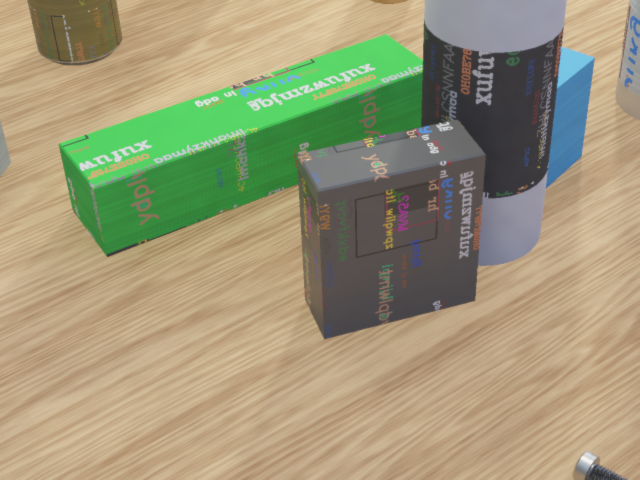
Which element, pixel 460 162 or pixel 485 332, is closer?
pixel 460 162

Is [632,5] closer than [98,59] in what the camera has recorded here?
Yes

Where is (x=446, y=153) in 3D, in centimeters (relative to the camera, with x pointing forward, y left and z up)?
(46.8, -5.2, 3.6)

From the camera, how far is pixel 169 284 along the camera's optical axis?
1.758ft

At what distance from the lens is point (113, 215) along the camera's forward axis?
0.541 meters

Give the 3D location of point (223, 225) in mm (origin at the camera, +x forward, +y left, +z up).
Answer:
(570, 49, 7)

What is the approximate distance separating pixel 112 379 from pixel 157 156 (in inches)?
4.54

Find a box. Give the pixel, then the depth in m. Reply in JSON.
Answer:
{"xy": [390, 226], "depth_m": 0.474}

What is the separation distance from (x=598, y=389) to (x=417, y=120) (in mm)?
201

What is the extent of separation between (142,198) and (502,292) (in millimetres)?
177

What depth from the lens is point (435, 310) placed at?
51.4 centimetres

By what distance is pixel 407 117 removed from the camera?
2.003ft

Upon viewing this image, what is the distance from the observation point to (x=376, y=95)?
0.590 m

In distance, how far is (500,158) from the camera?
0.500 meters

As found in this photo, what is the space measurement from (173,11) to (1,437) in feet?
1.218

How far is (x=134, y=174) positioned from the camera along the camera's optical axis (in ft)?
1.753

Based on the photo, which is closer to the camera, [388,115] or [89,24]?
[388,115]

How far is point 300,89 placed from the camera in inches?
23.14
